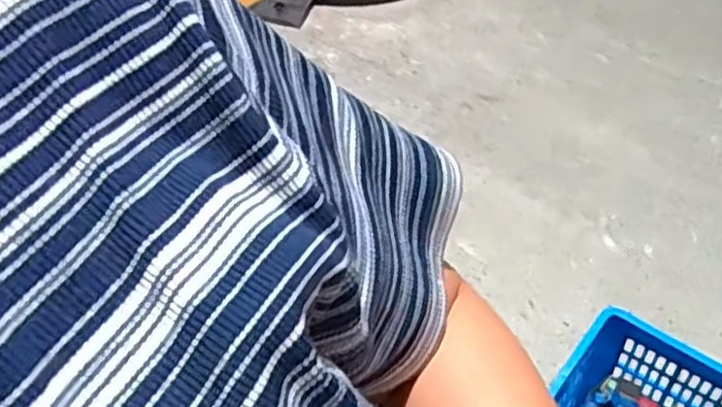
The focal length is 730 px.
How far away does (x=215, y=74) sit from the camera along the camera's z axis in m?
0.21

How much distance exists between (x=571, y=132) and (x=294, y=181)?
1.38 meters

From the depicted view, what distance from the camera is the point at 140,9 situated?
8.15 inches

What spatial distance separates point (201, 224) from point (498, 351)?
19.9cm

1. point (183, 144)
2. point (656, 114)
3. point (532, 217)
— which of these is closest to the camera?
point (183, 144)

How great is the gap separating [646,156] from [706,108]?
0.23 m

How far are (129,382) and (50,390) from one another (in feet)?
0.05

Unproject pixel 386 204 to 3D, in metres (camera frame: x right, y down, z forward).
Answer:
(0.012, 0.001, 0.309)

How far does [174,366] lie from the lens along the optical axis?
18.0 centimetres

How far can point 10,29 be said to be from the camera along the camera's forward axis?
0.19m

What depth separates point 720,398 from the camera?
86.2 cm

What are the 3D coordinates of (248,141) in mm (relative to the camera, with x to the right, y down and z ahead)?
(-30, -17, 214)

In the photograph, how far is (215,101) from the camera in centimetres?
21.0

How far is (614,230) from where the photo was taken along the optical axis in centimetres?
132.0

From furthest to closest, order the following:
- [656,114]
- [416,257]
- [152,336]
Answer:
[656,114], [416,257], [152,336]

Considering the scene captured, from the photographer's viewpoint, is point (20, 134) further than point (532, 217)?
No

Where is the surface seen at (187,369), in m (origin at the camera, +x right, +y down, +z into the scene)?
(-0.039, 0.039, 0.180)

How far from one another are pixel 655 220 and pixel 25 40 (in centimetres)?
131.0

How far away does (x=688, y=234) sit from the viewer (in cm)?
130.0

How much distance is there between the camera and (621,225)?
132.0 centimetres

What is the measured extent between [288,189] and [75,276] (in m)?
0.06

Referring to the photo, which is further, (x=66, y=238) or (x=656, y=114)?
(x=656, y=114)
